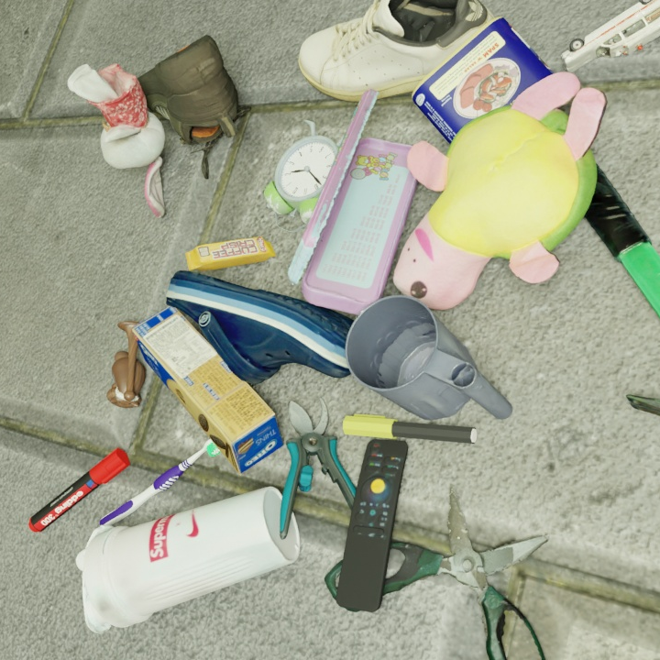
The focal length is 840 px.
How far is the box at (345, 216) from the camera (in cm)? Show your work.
Opposite edges: (375, 91), (292, 283)
Real size across the view: about 19.4 cm
Apparent size = sqrt((375 - 292)^2 + (283 - 91)^2) = 209 px
Depth = focal length * real size / apparent size = 840 * 19.4 / 209 = 78.0 cm
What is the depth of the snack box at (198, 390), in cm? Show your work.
Opposite edges: (149, 317), (268, 456)
Real size across the view: about 18.9 cm
Apparent size = sqrt((268 - 149)^2 + (456 - 317)^2) = 183 px
Depth = focal length * real size / apparent size = 840 * 18.9 / 183 = 86.8 cm
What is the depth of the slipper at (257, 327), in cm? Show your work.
Opposite edges: (166, 304), (345, 351)
Real size across the view: about 18.4 cm
Apparent size = sqrt((345 - 166)^2 + (351 - 304)^2) = 185 px
Depth = focal length * real size / apparent size = 840 * 18.4 / 185 = 83.5 cm
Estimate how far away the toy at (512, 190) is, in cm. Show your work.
Opposite edges: (545, 77), (543, 281)
Real size across the view: about 17.8 cm
Apparent size = sqrt((545 - 543)^2 + (281 - 77)^2) = 204 px
Depth = focal length * real size / apparent size = 840 * 17.8 / 204 = 73.3 cm
